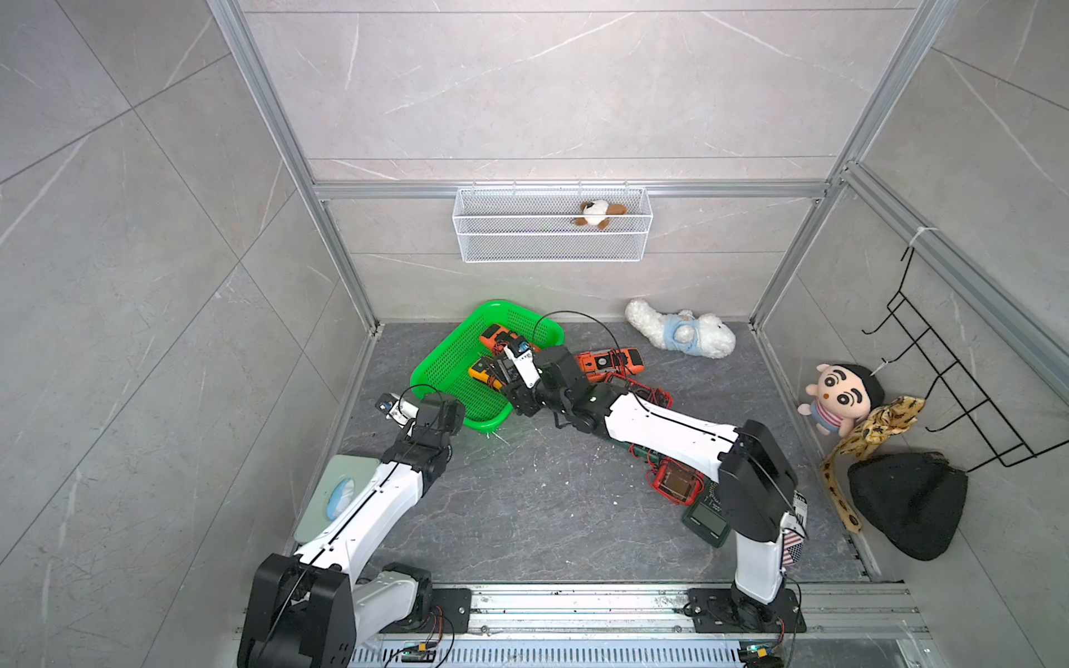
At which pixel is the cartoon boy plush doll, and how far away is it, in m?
(842, 393), 0.828 m
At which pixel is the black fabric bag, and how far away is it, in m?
(889, 486), 0.693 m
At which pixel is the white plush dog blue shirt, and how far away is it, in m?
(685, 332), 1.032 m
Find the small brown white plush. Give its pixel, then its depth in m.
(594, 212), 0.883 m
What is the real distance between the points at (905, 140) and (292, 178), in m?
1.24
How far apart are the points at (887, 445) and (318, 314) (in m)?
1.29
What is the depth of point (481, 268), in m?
1.13
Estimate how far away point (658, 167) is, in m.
0.91
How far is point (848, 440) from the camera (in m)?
0.84
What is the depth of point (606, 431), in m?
0.62
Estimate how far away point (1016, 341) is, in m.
0.56
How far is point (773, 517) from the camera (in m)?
0.49
